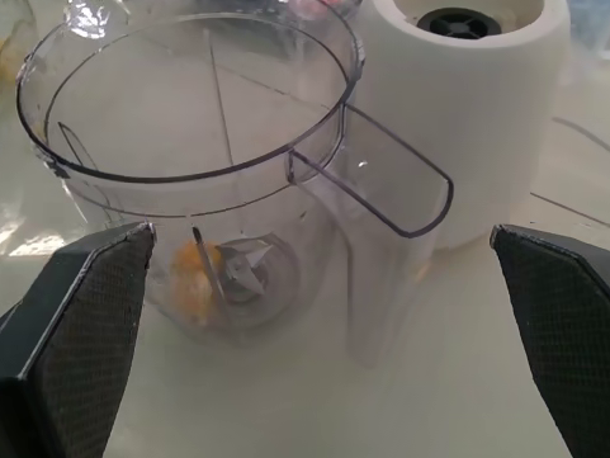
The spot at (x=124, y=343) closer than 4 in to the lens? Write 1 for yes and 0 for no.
1
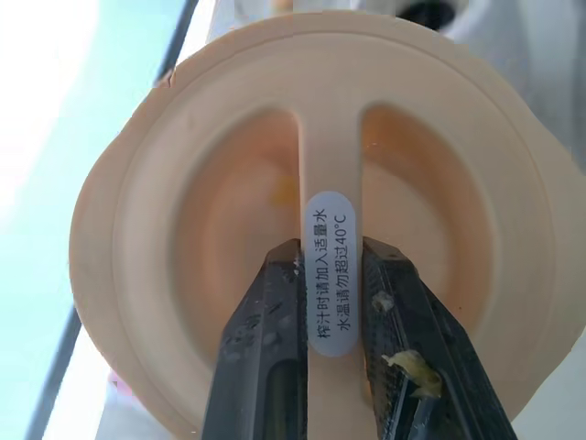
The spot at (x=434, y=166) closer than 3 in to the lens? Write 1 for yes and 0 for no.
0
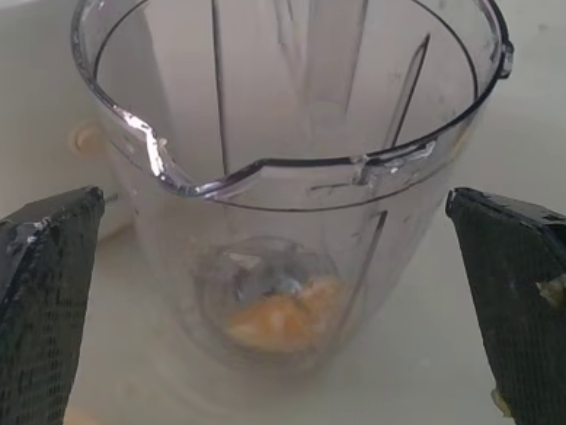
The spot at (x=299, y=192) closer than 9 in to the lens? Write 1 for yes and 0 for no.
1
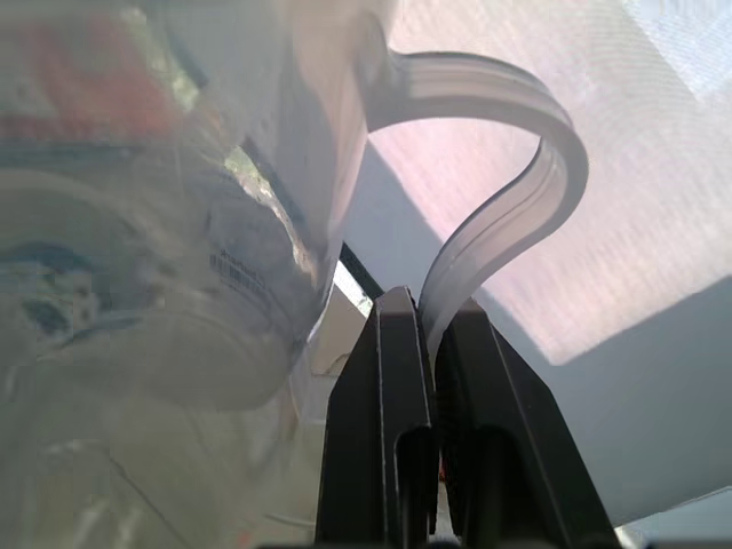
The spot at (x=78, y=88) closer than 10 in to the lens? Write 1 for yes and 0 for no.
1
